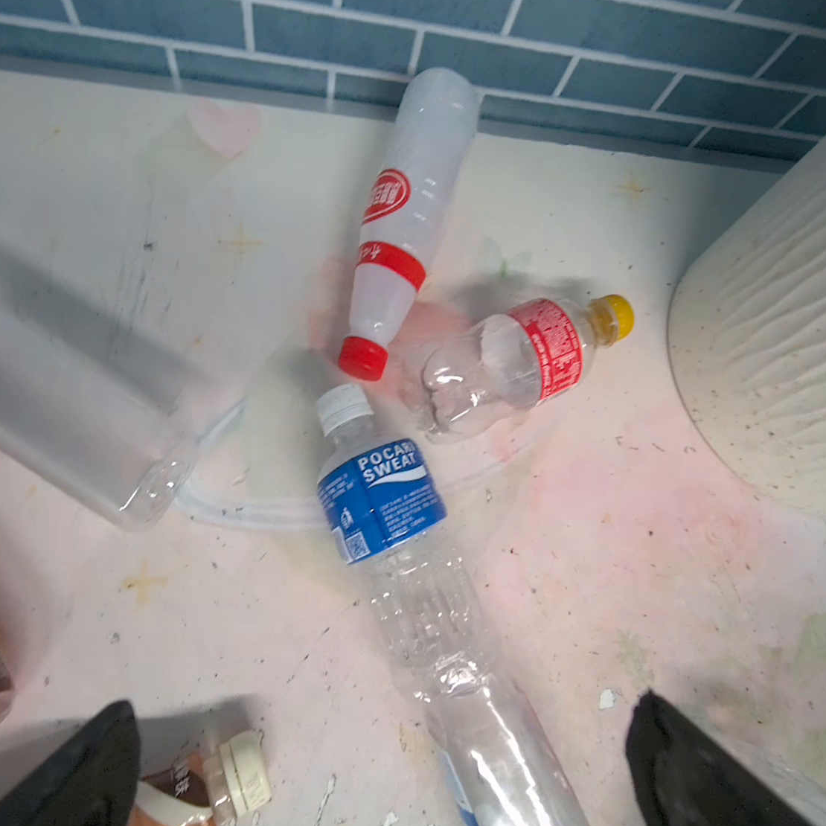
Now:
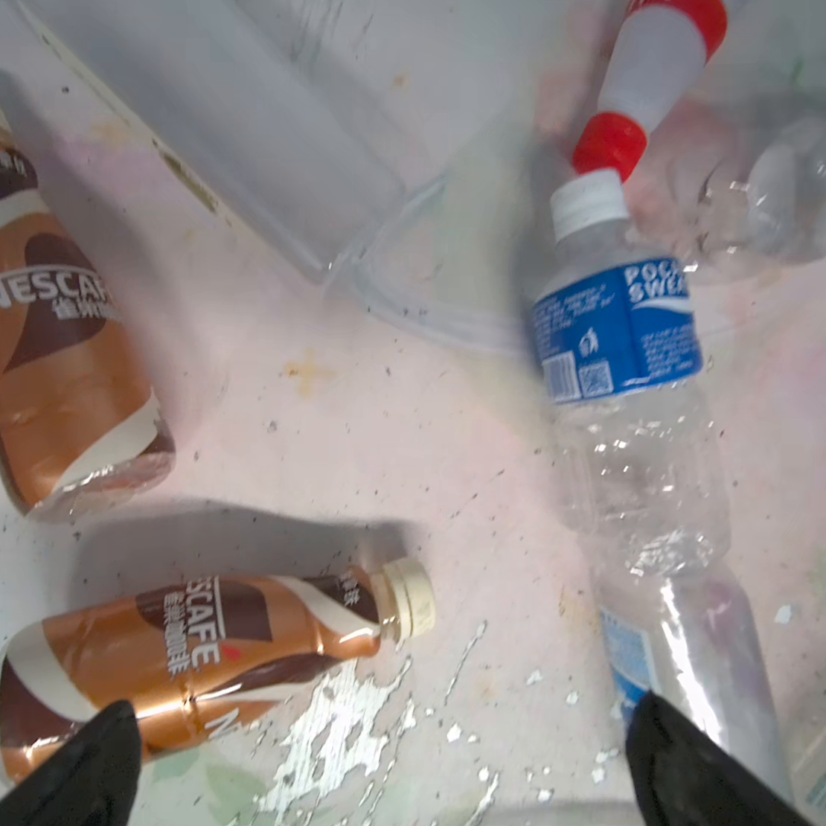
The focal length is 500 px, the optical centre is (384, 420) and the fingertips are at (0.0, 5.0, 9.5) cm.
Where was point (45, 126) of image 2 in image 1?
out of view
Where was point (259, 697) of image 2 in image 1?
out of view
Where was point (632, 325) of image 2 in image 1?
[371, 500]
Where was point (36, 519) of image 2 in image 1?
out of view
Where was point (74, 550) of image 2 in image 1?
out of view
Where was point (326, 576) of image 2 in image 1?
[167, 769]
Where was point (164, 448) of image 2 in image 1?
out of view
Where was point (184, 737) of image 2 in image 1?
out of view
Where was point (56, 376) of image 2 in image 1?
out of view
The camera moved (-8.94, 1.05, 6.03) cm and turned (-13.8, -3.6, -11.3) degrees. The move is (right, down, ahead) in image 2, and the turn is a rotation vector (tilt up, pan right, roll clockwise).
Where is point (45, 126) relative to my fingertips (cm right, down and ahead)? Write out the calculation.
Match in image 1: out of view, so can't triangulate
Estimated depth ≈ 22.6 cm
Right of the camera ≈ -15.3 cm
Down from the camera ≈ -12.5 cm
Offset = (right, down, depth) - fingertips = (-15.3, -12.5, 22.6) - (0.0, 5.0, 9.5) = (-15.3, -17.5, 13.1) cm
Would closing now pinch that exact spot? no
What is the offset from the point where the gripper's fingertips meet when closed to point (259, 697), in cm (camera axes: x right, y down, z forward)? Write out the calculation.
Match in image 1: out of view, so can't triangulate
Estimated depth ≈ 19.6 cm
Right of the camera ≈ -4.9 cm
Down from the camera ≈ 10.1 cm
Offset = (right, down, depth) - fingertips = (-4.9, 10.1, 19.6) - (0.0, 5.0, 9.5) = (-4.9, 5.1, 10.1) cm
Would closing now pinch that exact spot? no
